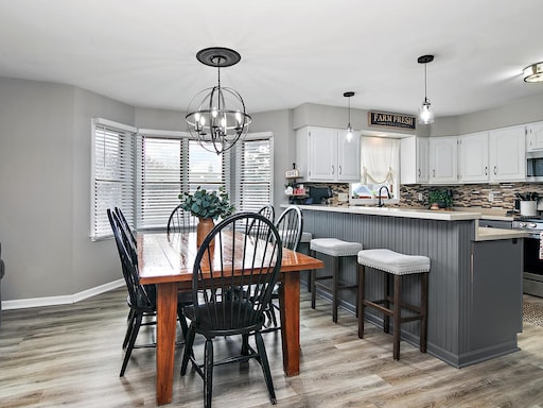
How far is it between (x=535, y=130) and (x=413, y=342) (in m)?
3.72

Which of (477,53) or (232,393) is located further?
(477,53)

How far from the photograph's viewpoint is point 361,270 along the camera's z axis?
2.88m

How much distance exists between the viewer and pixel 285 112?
16.8ft

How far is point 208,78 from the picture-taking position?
147 inches

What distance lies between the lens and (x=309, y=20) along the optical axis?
2548mm

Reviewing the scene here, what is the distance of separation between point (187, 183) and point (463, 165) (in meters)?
4.45

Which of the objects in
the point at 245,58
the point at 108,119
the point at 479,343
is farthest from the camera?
the point at 108,119

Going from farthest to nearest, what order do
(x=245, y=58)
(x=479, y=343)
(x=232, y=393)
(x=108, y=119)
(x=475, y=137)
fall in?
(x=475, y=137), (x=108, y=119), (x=245, y=58), (x=479, y=343), (x=232, y=393)

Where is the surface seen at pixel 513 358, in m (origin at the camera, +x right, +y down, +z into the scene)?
(1.79, 1.15, 2.65)

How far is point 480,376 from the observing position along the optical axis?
7.78 ft

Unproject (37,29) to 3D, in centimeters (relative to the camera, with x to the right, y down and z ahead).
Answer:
(-181, -135, 249)

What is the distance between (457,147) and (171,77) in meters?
4.71

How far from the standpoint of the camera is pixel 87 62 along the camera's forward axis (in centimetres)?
313

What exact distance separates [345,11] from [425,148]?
4028 mm

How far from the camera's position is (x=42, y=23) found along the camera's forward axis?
2.42m

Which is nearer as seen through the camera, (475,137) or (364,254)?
(364,254)

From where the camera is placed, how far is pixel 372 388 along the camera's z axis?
85.6 inches

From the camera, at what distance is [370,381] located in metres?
2.24

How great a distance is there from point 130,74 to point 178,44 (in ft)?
3.30

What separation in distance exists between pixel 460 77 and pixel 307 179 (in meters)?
2.15

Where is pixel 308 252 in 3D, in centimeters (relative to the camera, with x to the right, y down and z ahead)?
(47, 63, 446)

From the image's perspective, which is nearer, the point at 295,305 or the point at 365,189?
the point at 295,305
